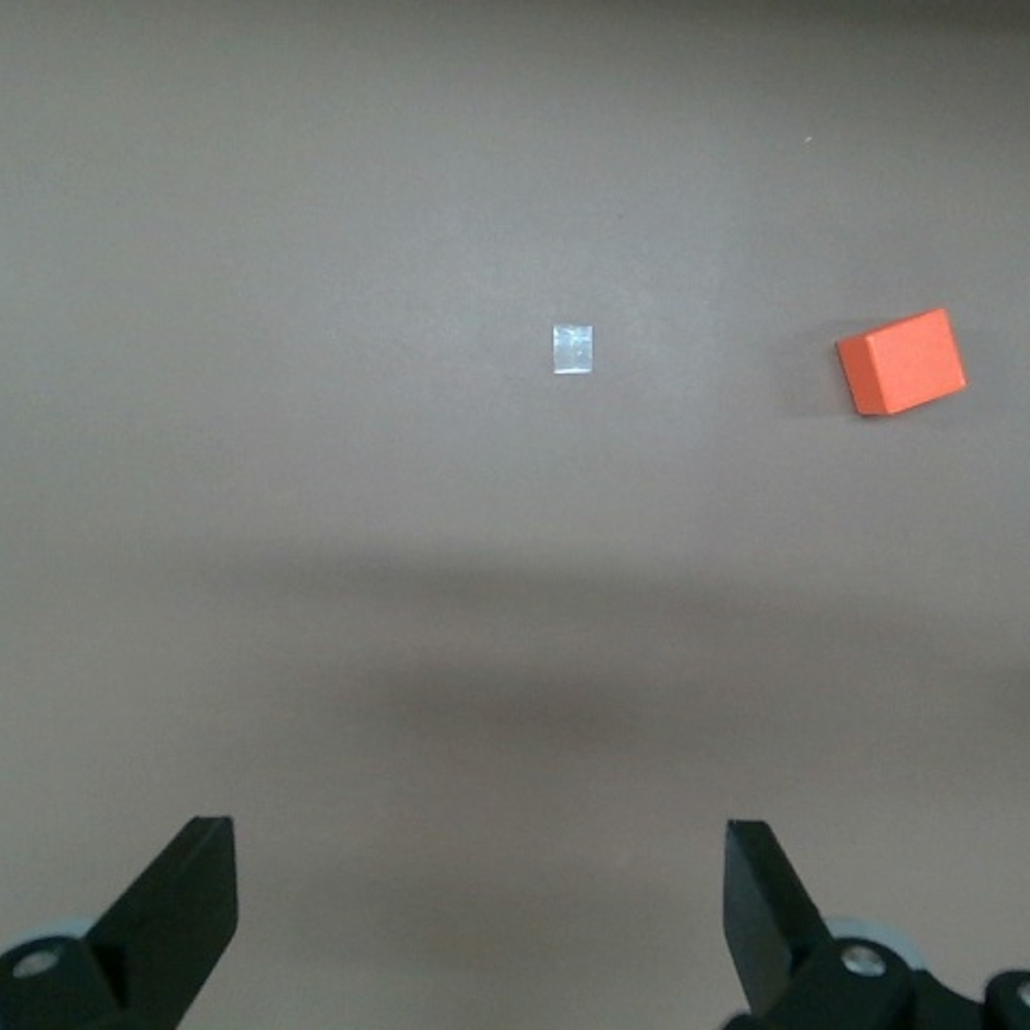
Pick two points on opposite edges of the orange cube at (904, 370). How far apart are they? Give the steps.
Physical span ≈ 4.9 cm
Edges: (889, 324), (915, 403)
Apparent span = √((915 − 889)² + (403 − 324)²) = 83 px
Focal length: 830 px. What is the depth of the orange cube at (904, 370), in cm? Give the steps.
Distance from the camera = focal length × physical span ÷ apparent span = 830 × 4.9 ÷ 83 = 49.0 cm
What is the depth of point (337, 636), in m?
0.555
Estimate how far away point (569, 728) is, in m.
0.564
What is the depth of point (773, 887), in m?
0.124
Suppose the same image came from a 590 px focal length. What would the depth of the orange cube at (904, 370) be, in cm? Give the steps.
Distance from the camera = focal length × physical span ÷ apparent span = 590 × 4.9 ÷ 83 = 34.8 cm
